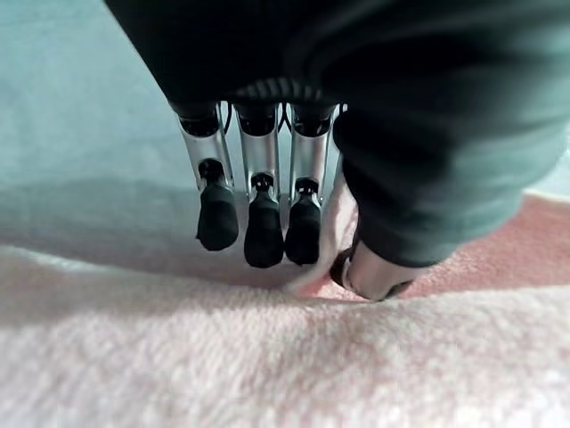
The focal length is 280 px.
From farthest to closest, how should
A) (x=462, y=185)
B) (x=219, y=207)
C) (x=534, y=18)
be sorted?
(x=219, y=207)
(x=462, y=185)
(x=534, y=18)

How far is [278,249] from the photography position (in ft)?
0.453

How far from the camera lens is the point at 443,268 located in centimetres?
14.7

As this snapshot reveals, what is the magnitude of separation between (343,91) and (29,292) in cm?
15.5

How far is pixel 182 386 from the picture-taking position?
106 millimetres

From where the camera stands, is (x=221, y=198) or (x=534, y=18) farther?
(x=221, y=198)

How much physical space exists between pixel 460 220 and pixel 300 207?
87mm

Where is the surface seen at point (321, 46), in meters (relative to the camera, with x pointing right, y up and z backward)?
(0.006, 0.034, -0.052)

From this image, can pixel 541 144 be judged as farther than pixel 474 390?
No

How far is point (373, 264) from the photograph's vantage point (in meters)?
0.097

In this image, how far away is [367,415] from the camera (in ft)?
0.319

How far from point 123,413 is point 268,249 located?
0.083m

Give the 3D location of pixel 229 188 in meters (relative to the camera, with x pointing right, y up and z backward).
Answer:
(-0.033, 0.022, -0.148)

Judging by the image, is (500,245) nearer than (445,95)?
No

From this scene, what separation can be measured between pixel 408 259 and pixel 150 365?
104 millimetres

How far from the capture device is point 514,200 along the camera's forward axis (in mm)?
63

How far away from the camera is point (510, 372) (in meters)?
0.106

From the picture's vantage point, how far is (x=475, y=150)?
51mm

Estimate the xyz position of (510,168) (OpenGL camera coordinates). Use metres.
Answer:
(0.042, 0.012, -0.054)

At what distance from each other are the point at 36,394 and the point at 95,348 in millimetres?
23

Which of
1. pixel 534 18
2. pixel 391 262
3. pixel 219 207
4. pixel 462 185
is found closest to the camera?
pixel 534 18

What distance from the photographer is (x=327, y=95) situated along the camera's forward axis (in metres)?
0.064

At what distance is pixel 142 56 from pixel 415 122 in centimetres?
6.8
